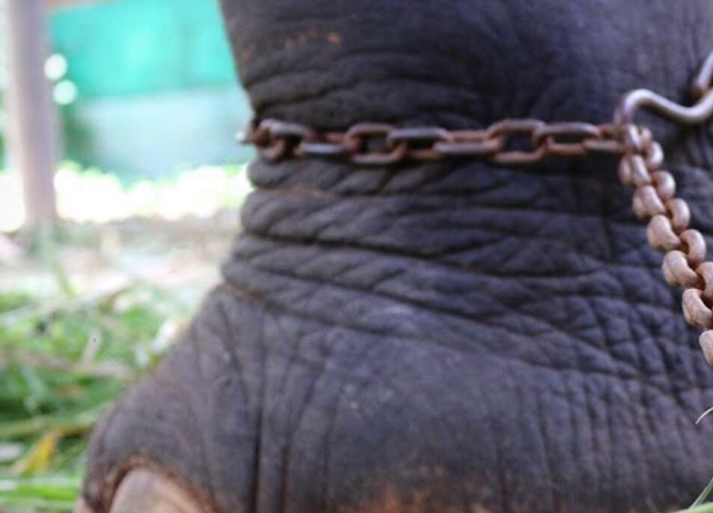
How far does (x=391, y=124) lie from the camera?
103 cm

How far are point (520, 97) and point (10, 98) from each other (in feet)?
14.9

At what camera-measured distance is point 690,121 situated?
1044mm

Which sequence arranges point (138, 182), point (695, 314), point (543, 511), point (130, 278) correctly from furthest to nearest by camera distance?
1. point (138, 182)
2. point (130, 278)
3. point (543, 511)
4. point (695, 314)

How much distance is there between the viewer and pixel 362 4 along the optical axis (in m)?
1.02

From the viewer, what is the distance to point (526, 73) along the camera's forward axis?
1008mm

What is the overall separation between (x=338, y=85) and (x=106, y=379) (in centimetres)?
89

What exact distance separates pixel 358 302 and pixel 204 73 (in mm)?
6326

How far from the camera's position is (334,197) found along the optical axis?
41.9 inches

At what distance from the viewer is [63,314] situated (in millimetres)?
2100

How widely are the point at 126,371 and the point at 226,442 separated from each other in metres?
0.84

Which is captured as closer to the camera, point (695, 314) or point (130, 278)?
point (695, 314)

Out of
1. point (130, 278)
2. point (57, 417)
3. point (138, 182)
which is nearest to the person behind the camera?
point (57, 417)

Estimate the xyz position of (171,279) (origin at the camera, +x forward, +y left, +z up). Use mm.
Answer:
(3128, 430, -54)

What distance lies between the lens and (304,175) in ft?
3.56

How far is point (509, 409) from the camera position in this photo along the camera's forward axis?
3.13ft

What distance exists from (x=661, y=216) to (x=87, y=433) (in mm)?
990

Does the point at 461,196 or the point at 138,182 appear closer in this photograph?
the point at 461,196

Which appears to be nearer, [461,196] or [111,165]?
[461,196]

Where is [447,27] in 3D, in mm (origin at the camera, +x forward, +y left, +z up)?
(1005, -68, 171)

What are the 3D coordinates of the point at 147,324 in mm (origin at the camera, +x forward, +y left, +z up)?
(2111, 328, -107)

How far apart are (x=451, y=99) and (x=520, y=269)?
139 millimetres

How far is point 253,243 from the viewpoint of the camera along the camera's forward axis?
1.13 m
